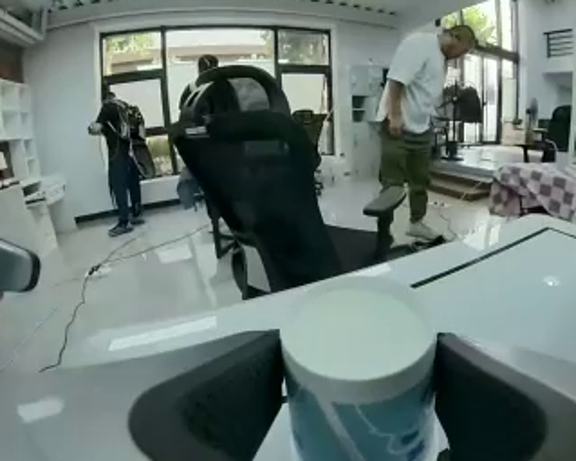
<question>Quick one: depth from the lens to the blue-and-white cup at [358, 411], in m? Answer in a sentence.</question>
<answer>The distance between the camera and the blue-and-white cup at [358, 411] comes out to 0.07 m.</answer>
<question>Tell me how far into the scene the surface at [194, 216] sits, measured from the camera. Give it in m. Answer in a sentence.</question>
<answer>The range from the camera to the surface at [194, 216] is 3.46 m.</answer>
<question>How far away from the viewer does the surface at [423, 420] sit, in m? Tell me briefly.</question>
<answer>The surface at [423, 420] is at a depth of 0.08 m.</answer>
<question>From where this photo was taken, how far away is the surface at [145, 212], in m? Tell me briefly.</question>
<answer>The depth of the surface at [145, 212] is 3.83 m.</answer>
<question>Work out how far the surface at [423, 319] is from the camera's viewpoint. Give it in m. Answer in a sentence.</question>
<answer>Measured from the camera, the surface at [423, 319] is 0.08 m away.</answer>
